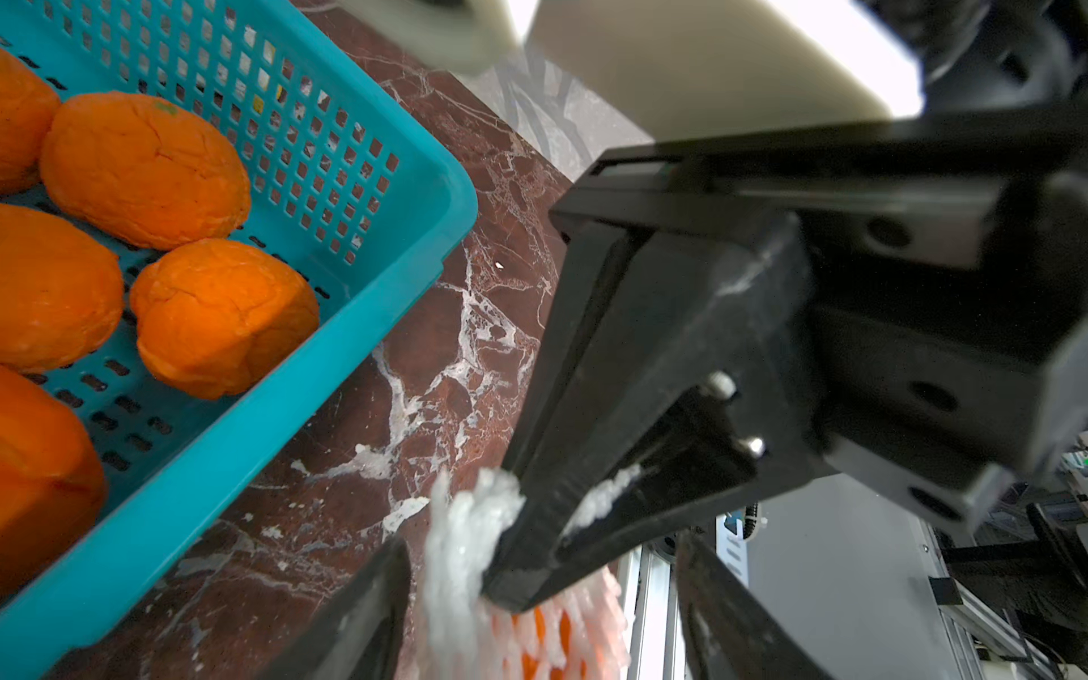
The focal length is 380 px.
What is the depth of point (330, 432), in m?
0.211
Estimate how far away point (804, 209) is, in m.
0.062
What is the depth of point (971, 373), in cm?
5.3
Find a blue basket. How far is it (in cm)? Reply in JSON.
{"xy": [364, 196], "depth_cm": 21.4}
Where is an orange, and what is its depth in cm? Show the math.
Position in the image: (141, 168)
Edge pixels: (118, 237), (178, 107)
Span in the image = sqrt((178 - 118)**2 + (237 - 107)**2) = 143 px
True span ~ 6.1 cm
Depth = focal length * true span / span in the image = 380 * 6.1 / 143 = 16.2 cm
